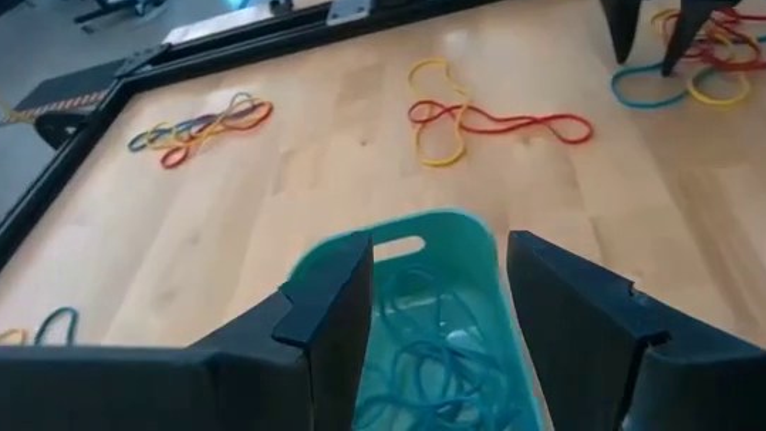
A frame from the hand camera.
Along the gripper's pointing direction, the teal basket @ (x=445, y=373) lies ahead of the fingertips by nine centimetres.
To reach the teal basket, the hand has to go right.
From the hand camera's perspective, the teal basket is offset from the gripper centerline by eleven centimetres down.
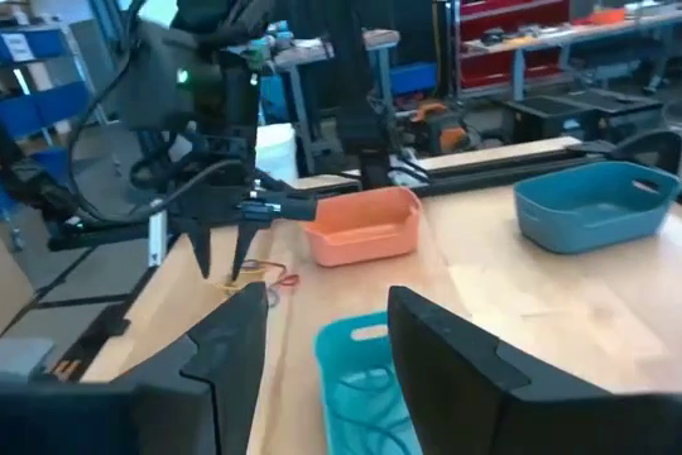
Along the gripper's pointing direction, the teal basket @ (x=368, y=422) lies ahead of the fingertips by sixteen centimetres.
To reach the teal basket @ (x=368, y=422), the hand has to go right.
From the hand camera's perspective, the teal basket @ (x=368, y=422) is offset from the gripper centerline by twenty centimetres down.
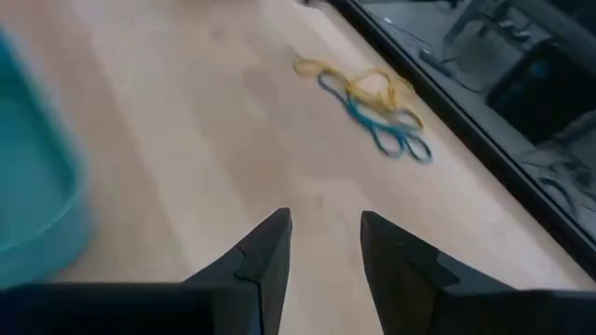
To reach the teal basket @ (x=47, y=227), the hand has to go left.
